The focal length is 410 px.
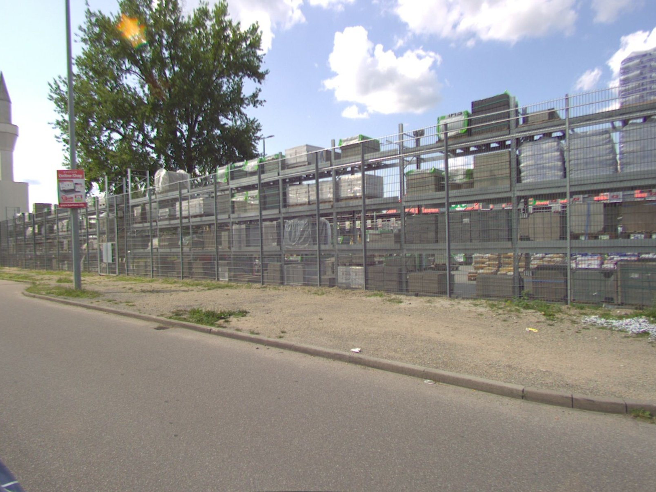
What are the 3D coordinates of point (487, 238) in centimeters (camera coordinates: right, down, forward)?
(363, -17, 961)

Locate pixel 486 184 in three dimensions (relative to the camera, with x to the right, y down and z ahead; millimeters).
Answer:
(3713, -1415, 9945)

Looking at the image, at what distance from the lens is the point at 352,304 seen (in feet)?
29.8

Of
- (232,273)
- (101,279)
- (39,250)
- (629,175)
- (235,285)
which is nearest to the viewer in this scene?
(629,175)

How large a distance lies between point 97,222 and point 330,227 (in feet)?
53.6

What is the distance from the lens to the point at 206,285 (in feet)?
47.6

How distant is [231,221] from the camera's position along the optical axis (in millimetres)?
15016

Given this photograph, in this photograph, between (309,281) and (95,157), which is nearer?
(309,281)

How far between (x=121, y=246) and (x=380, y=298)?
19165mm

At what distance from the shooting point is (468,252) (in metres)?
10.0

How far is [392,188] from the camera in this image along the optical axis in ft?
35.4

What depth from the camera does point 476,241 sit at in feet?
32.3

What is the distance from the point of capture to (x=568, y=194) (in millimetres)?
8256

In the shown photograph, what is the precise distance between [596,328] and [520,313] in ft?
4.51

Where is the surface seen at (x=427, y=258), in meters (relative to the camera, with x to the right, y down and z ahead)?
(2.42, 0.29, 10.16)

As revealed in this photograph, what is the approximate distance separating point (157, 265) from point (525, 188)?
49.6ft

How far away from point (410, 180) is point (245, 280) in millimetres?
6991

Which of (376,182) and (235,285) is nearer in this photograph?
(376,182)

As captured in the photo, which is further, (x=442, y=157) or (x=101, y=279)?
(x=101, y=279)

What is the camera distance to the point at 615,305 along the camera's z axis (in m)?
8.20

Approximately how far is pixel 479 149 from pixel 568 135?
7.23ft

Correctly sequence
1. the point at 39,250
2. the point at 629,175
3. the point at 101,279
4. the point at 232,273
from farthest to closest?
the point at 39,250, the point at 101,279, the point at 232,273, the point at 629,175

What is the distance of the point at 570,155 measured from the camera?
8.84 meters
